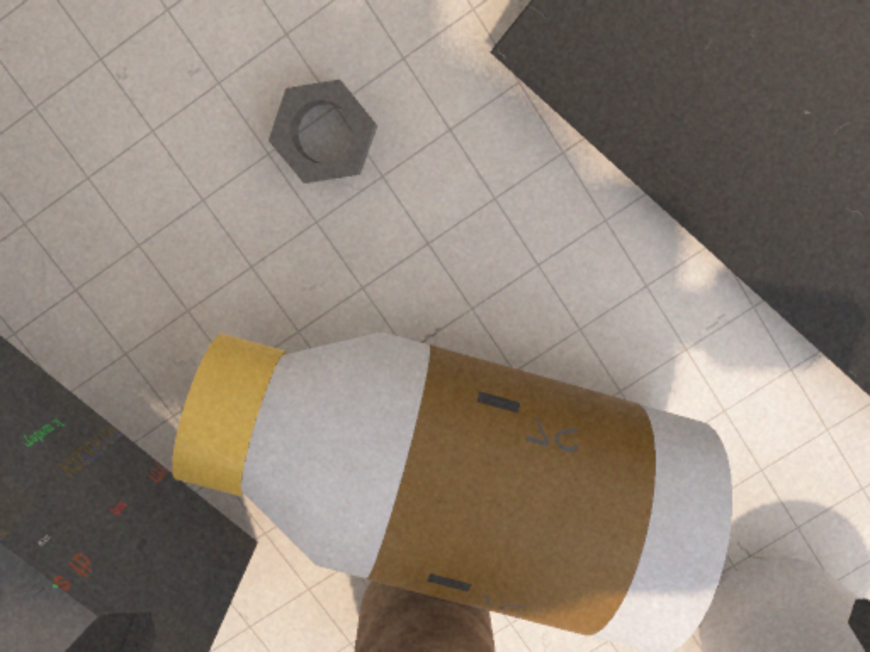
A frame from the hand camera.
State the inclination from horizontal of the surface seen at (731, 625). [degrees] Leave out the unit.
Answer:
87
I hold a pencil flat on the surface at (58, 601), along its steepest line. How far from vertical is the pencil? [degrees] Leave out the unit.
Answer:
89
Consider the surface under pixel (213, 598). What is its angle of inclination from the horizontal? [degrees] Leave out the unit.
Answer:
90
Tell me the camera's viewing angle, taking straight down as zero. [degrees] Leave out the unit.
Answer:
11
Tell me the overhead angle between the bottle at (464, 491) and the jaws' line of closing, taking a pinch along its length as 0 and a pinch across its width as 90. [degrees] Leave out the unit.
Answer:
17
